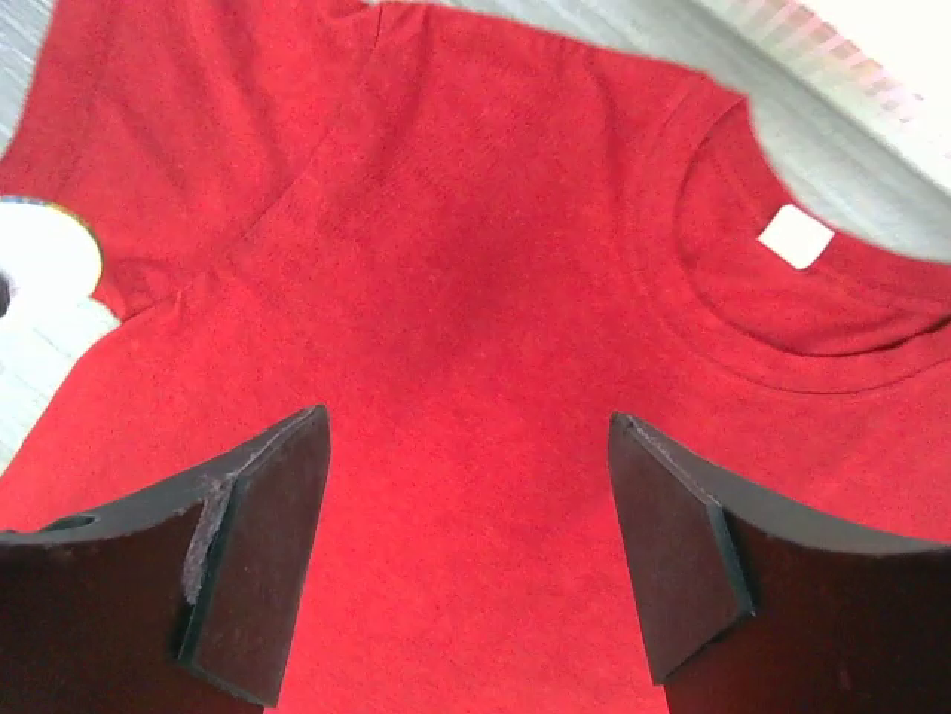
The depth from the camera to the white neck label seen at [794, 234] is 28 cm.
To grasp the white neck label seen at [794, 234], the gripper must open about 3 cm.
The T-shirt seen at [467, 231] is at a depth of 29 cm.
